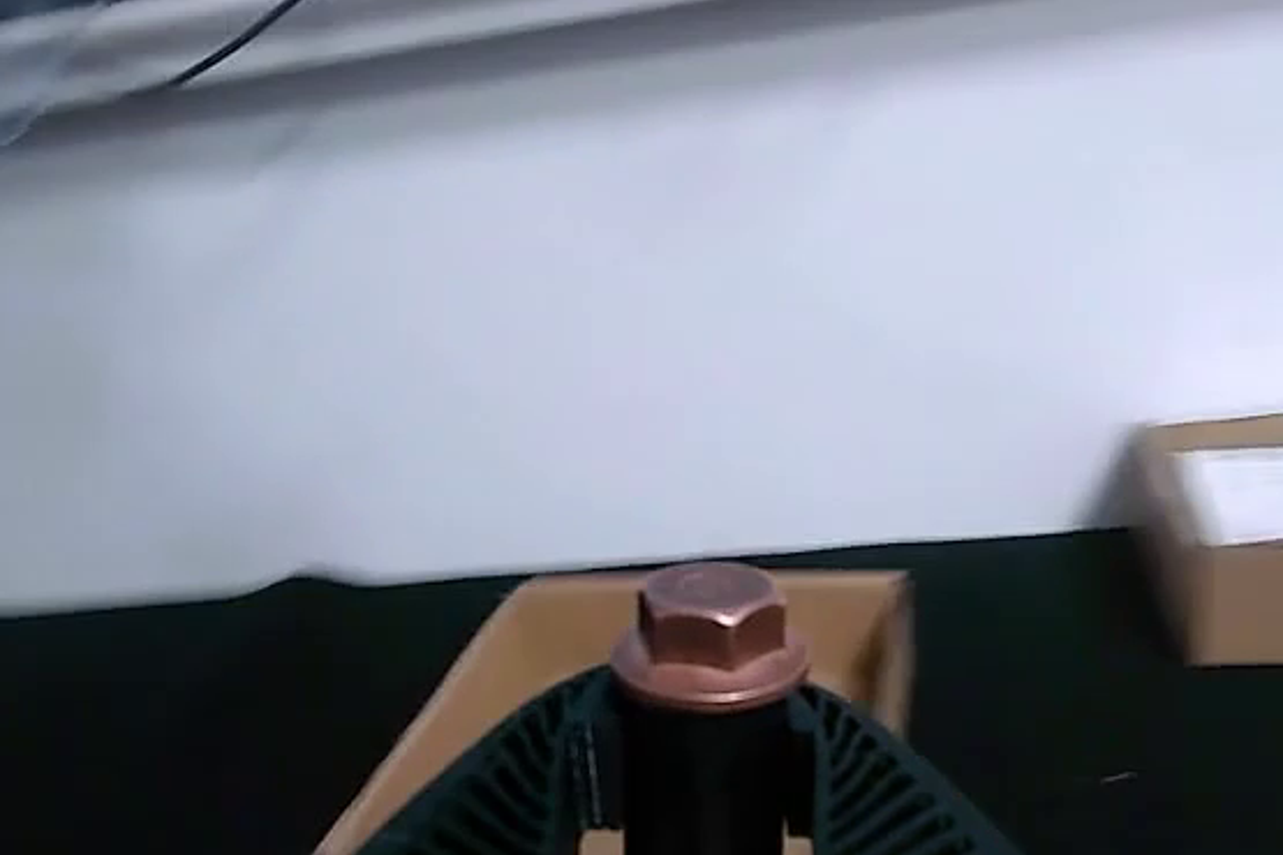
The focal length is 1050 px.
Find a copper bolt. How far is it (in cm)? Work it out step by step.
Pixel: (710, 648)
Opposite edges: (709, 562), (709, 710)
Span in pixels = 710 - 562 = 148 px
Real span: about 1.7 cm
Distance from the camera = focal length * real span / span in pixels = 1050 * 1.7 / 148 = 12.1 cm
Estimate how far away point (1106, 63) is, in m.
0.39
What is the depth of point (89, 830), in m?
0.41
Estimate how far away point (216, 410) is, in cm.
48.6
